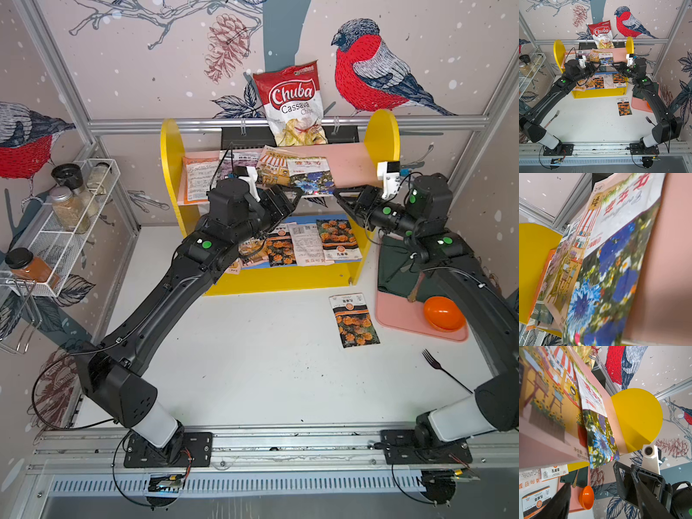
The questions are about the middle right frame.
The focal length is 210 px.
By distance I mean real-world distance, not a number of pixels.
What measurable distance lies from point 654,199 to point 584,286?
0.271ft

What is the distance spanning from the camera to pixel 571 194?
1.965ft

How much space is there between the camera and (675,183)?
0.418ft

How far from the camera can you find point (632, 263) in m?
0.125

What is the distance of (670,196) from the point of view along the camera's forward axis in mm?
126

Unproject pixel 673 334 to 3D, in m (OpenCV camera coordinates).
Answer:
(0.026, 0.027, 0.082)

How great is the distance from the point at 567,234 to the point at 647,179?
0.232 meters

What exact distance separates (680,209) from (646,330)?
60mm

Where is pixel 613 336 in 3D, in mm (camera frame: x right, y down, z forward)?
(4, 36, 105)

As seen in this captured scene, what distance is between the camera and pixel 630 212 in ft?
0.516

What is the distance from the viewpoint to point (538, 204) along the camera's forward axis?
29.72 inches

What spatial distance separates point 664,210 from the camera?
125 mm

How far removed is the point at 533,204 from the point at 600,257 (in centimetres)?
67.4

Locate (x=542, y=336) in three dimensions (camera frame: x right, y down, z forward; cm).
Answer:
(-20.0, 22.8, 65.1)

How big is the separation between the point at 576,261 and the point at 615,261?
108mm

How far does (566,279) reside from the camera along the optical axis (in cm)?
24.8

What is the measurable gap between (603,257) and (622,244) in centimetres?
2.4

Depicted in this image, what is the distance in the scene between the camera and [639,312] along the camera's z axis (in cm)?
10.5
